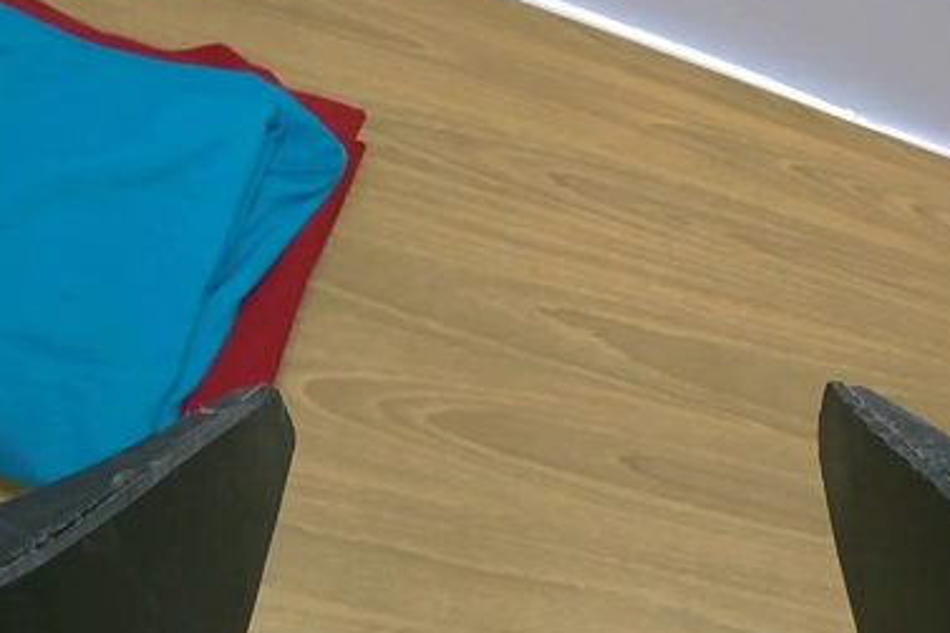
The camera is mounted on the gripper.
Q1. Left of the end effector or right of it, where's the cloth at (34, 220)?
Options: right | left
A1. left

